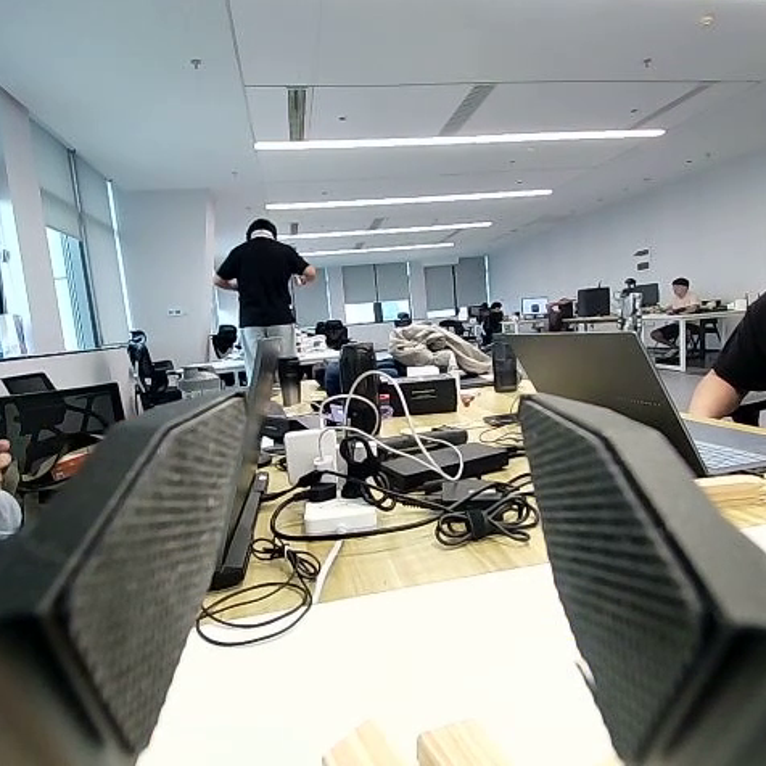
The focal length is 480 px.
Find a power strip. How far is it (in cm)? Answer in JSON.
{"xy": [341, 515], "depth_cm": 60.8}
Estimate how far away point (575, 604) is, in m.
0.078
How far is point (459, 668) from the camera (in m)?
0.348
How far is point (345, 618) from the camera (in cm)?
42.1
